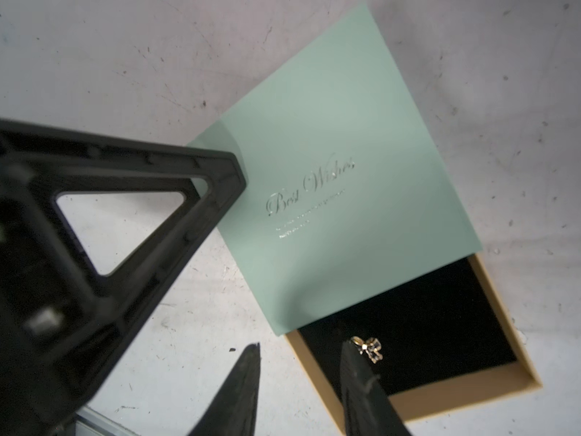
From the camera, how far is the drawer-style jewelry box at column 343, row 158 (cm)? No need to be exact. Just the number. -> 9
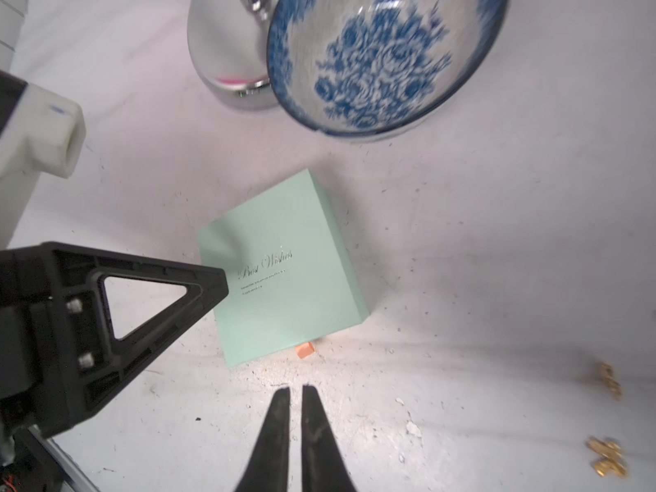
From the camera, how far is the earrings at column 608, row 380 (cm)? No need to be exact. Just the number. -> 16
